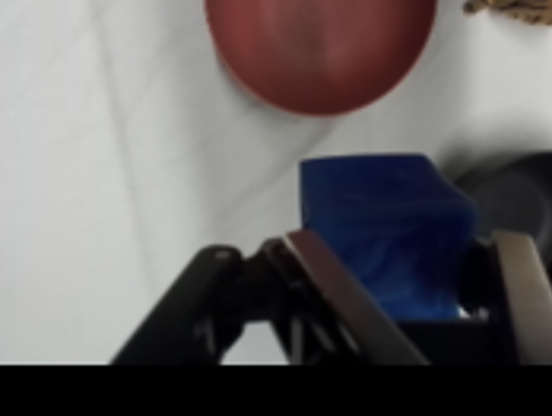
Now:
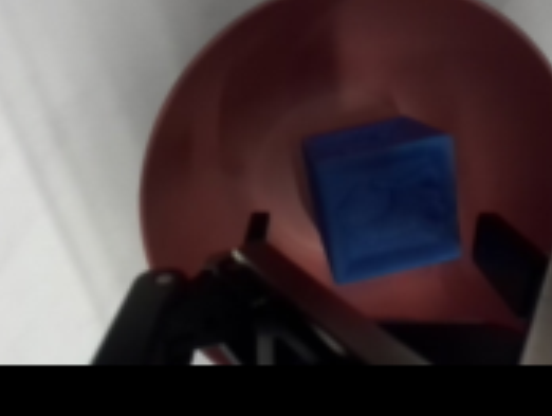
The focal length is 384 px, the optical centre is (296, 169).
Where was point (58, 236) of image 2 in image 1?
[142, 3]
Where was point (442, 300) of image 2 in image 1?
[355, 85]
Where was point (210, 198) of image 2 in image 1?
out of view
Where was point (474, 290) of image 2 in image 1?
[373, 80]
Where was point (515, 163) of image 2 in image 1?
[410, 10]
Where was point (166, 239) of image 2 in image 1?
out of view
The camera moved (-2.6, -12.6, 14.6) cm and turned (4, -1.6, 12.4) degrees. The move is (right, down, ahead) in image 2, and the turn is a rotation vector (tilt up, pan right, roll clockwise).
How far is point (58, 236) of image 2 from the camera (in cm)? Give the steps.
Same point in image 1: (142, 3)
Lens distortion: small
Corrected for the turn = (142, 3) rotated by (-4, 1.6, -12.4) degrees = (130, 70)
Shift in y = 70 − 236 = -166 px
Pixels from centre = 70 − 169 = -99 px
Depth = (focal length × move down − pixels from centre × move ahead) / shift = (384 × (-12.6) − (-99) × 14.6) / (-166) = (-4838.4 − (-1445.4)) / (-166) = -3393 / (-166) = 20.4 cm
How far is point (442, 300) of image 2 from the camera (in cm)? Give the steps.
Same point in image 1: (355, 85)
Lens distortion: small
Corrected for the turn = (355, 85) rotated by (-4, 1.6, -12.4) degrees = (349, 101)
Shift in y = 101 − 300 = -199 px
Pixels from centre = 101 − 169 = -68 px
Depth = (focal length × move down − pixels from centre × move ahead) / shift = (384 × (-12.6) − (-68) × 14.6) / (-199) = (-4838.4 − (-992.8)) / (-199) = -3845.6 / (-199) = 19.3 cm
